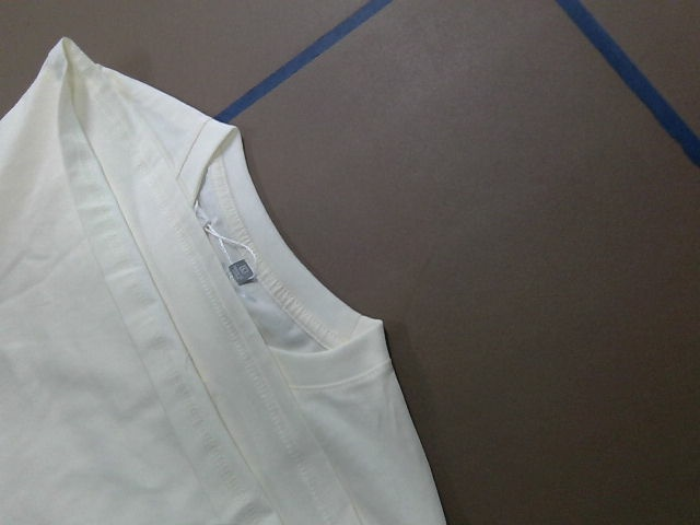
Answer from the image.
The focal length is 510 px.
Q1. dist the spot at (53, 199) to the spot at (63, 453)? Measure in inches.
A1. 7

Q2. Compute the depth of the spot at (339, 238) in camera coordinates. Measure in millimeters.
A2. 310

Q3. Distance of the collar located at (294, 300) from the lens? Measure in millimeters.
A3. 314

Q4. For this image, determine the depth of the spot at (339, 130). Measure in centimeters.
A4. 32

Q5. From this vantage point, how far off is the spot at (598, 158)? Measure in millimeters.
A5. 275

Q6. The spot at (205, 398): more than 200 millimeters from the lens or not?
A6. Yes

